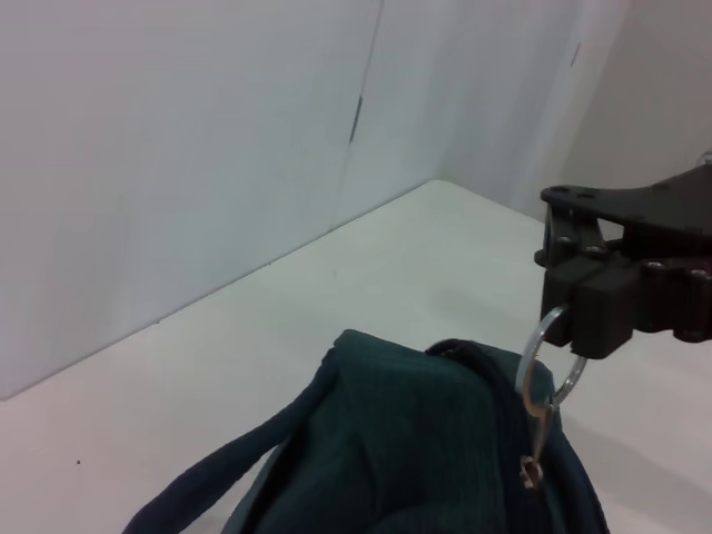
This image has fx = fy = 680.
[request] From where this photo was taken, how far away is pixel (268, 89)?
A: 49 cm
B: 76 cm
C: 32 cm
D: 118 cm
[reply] A
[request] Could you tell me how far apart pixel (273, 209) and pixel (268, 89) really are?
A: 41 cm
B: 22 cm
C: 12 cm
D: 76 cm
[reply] C
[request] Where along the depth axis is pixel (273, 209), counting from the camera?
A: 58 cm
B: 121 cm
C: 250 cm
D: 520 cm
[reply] A
